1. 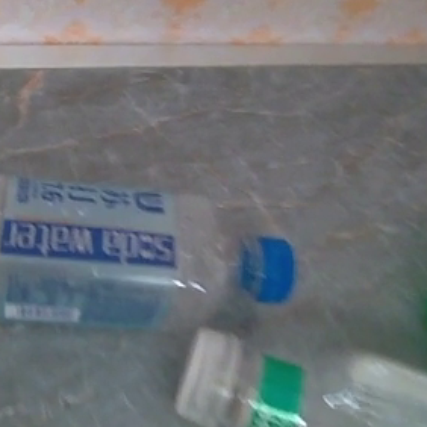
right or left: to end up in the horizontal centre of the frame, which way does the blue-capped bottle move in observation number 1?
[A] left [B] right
[B] right

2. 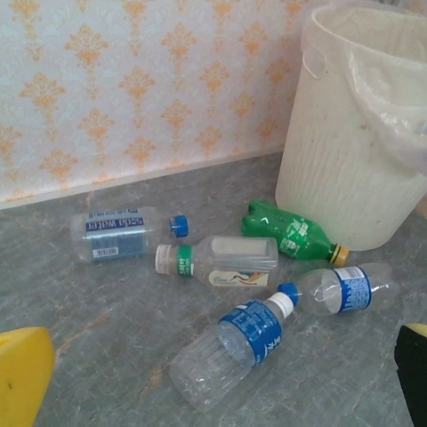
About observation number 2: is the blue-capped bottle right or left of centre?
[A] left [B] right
[A] left

